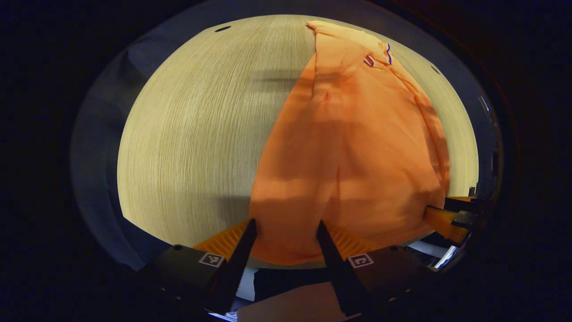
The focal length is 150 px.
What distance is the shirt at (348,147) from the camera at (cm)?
14.4 cm.
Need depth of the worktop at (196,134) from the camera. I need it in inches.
6.0 in.
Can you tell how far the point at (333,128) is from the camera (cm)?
14.4 cm.
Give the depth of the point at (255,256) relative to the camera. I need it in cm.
12.2 cm.
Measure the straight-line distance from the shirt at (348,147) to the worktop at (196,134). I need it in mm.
183 mm.
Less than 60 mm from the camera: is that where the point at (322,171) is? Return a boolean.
False
